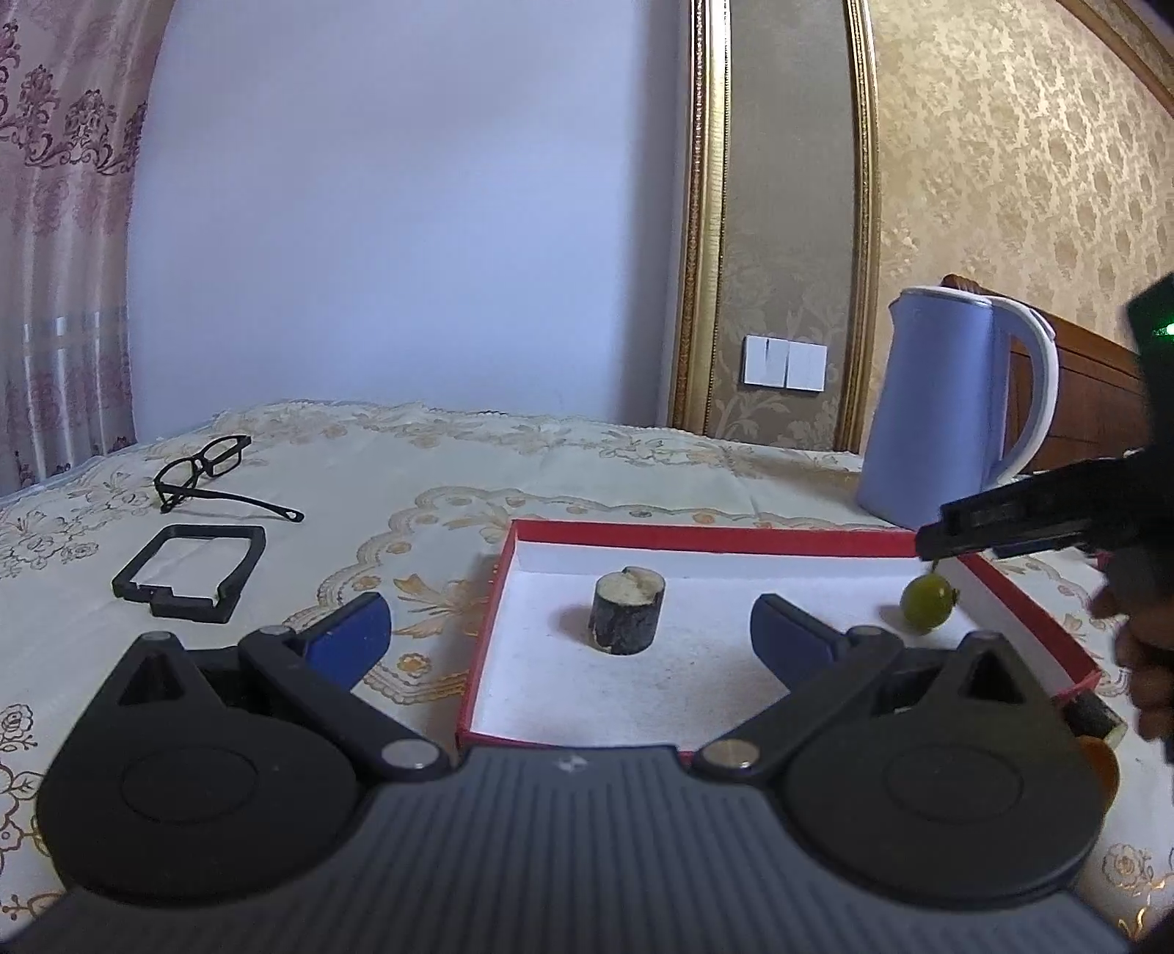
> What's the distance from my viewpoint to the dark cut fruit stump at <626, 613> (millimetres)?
253 mm
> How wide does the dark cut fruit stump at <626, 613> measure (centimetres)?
3.3 cm
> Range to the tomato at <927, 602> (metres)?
0.270 m
